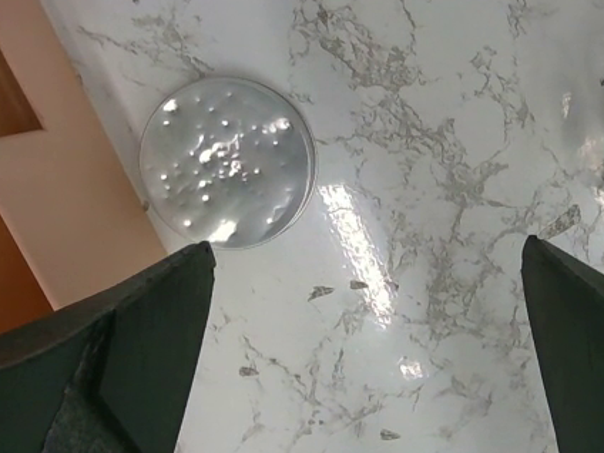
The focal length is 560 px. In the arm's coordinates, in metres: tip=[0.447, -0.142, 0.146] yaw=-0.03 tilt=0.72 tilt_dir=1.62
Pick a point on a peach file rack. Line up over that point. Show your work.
Peach file rack: pixel (26, 218)
Spot straight below the gripper: (386, 181)
Gap right in the picture ≈ -0.130 m
Gap up in the picture ≈ -0.002 m
Picture right, in the arm's axes = (cos(yaw), sin(yaw)) = (cos(-0.03), sin(-0.03)) = (1.000, -0.030)
Picture up, in the arm's axes = (-sin(yaw), cos(yaw)) = (0.030, 1.000)
Move = gap right · picture right + gap up · picture up = -0.130 · (1.000, -0.030) + (-0.002) · (0.030, 1.000) = (-0.130, 0.002) m
Goal = tip + move = (0.447, -0.142) + (-0.130, 0.002) = (0.317, -0.140) m
Distance to move = √((-0.130)² + 0.002²) = 0.130 m
Lined up already (within 0.02 m)? 0.130 ≥ 0.02, so no
